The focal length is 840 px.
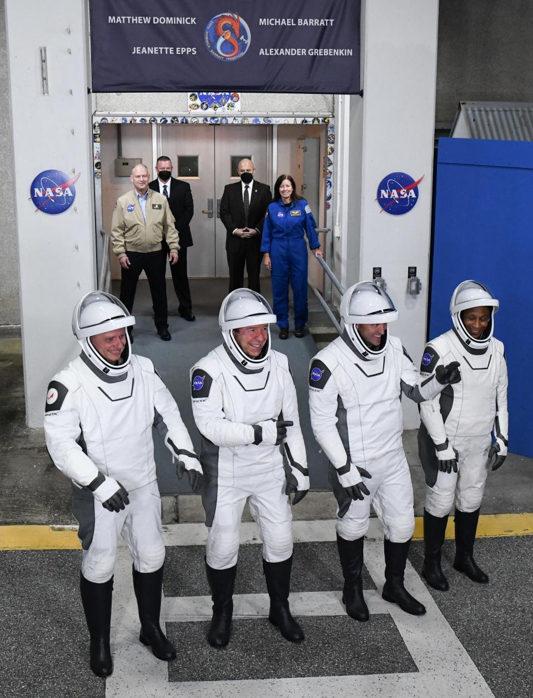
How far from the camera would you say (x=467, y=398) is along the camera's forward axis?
5082 mm

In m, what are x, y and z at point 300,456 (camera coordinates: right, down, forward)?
(0.19, 0.59, 4.61)

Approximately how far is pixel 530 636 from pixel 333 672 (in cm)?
116

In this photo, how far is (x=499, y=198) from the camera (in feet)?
23.5

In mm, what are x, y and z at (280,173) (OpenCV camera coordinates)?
(195, -2418, 11586)

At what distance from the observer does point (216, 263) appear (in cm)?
1205

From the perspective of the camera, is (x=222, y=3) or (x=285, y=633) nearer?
(x=285, y=633)

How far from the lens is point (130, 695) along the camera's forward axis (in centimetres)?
418

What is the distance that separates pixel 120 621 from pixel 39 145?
4225 mm

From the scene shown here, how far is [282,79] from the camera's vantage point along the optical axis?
7.26 metres

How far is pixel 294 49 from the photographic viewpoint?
7.21 metres

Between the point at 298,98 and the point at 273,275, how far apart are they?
3.06 m

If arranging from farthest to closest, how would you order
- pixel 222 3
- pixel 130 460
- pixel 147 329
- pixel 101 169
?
pixel 101 169 > pixel 147 329 > pixel 222 3 > pixel 130 460

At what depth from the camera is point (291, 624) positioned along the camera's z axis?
4.66 m

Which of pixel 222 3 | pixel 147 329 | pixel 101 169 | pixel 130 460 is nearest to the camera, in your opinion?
pixel 130 460

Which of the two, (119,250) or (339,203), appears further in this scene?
(339,203)

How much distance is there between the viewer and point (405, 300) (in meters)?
7.69

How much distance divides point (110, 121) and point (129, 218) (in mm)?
2995

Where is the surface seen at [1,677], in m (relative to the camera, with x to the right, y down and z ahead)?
(-1.34, 1.66, 4.25)

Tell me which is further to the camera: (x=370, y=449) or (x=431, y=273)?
(x=431, y=273)

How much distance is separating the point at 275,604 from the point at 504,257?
3869mm

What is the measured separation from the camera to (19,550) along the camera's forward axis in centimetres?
557

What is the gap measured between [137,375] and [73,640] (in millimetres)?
1545
